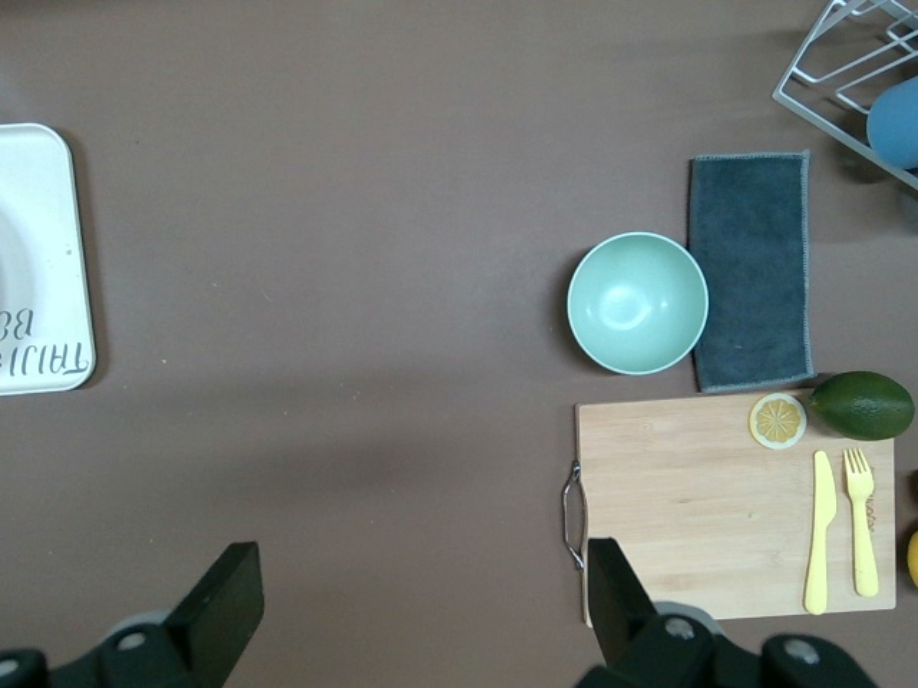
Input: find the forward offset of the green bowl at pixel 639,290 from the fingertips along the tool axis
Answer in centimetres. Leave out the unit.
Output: 40.1
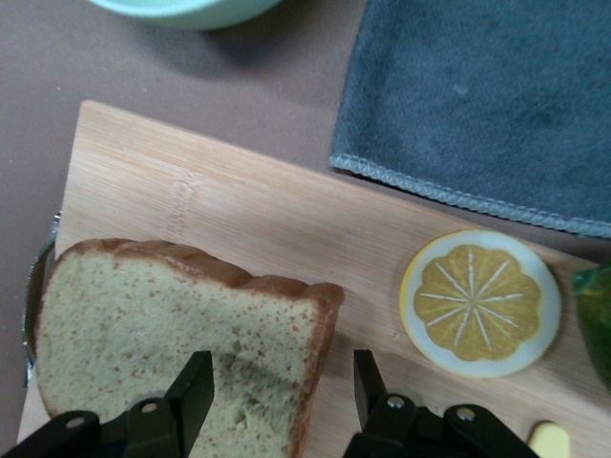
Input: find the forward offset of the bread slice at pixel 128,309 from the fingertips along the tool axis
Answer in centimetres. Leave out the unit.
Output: 0.9
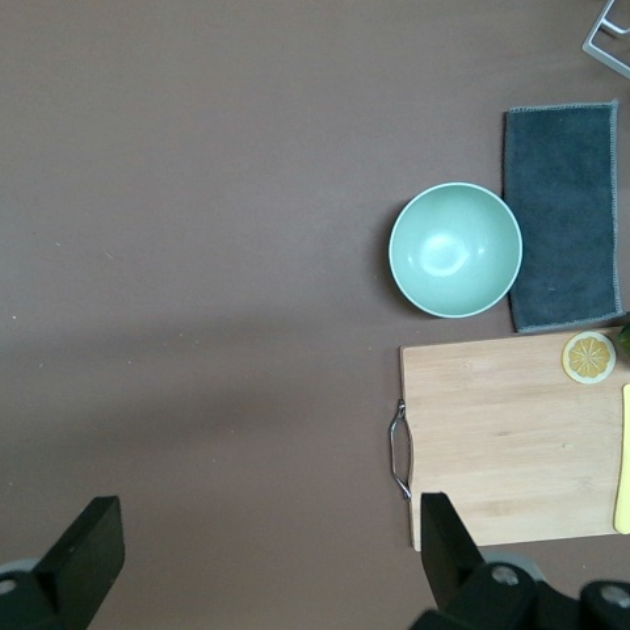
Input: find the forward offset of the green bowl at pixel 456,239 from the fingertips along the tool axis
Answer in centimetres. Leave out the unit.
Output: 38.8
